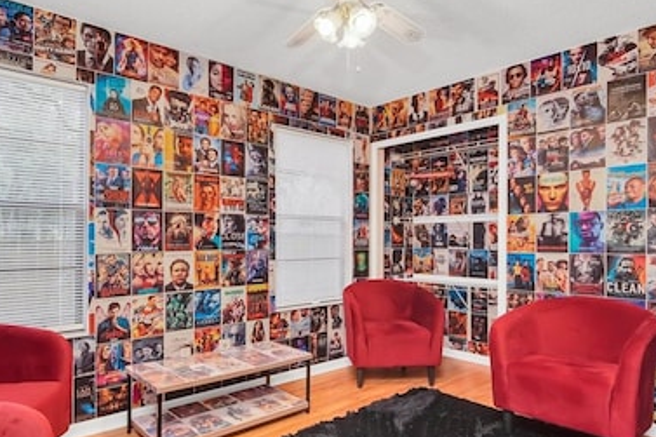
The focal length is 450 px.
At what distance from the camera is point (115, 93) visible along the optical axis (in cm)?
323

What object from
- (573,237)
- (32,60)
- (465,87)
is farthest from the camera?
(465,87)

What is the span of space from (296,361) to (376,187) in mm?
2381

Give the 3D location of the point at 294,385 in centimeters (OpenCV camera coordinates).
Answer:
(-30, 148, 388)

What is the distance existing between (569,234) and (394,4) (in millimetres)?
2186

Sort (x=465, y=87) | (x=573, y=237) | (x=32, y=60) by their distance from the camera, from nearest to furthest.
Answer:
(x=32, y=60) → (x=573, y=237) → (x=465, y=87)

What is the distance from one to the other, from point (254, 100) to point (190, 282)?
169 cm

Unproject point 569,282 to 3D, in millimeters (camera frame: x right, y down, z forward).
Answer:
(1873, 510, 3527)

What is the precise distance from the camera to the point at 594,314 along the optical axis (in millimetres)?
3095

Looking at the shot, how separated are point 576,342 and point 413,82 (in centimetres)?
261

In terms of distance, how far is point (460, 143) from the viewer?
494cm

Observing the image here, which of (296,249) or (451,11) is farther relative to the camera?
(296,249)

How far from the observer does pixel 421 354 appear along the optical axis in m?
3.89

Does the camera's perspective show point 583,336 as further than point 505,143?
No

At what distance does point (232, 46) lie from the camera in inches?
136

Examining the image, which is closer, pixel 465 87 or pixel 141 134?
pixel 141 134

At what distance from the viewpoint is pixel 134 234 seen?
3260mm

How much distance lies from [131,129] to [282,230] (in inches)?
61.9

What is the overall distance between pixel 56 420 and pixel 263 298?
1939mm

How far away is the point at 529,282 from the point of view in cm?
375

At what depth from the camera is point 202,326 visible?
357cm

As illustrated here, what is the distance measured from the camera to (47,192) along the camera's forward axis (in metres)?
2.97

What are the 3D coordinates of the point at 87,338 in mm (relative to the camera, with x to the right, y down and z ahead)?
(-1659, 833, 3008)
